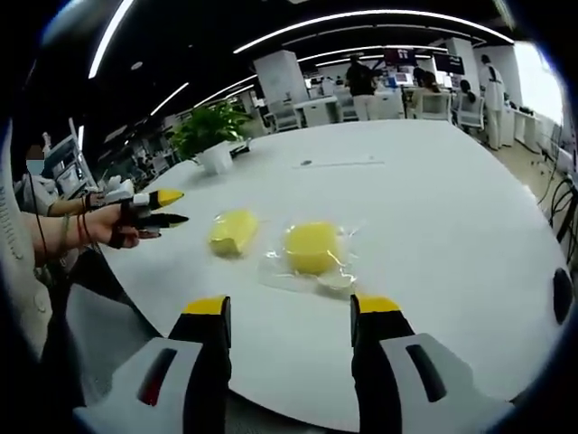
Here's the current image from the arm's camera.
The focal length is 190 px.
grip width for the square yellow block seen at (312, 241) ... 7.2 cm
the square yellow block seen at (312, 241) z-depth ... 26.7 cm
